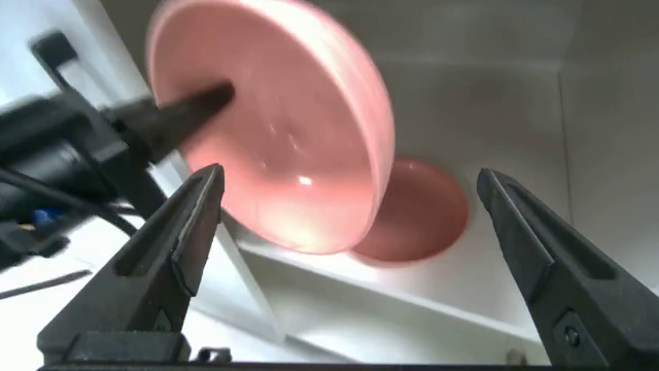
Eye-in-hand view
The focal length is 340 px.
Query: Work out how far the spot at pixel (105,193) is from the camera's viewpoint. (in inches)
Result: Roughly 7.2 in.
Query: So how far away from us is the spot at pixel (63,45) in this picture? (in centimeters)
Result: It's 23.0 cm away.
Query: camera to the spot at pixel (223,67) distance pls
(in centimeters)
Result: Looks like 21.9 cm.
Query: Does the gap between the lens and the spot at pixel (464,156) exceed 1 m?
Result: no
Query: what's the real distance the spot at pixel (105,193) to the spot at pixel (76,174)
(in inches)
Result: ~0.7 in
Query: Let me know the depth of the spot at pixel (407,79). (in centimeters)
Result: It's about 66.6 cm away.
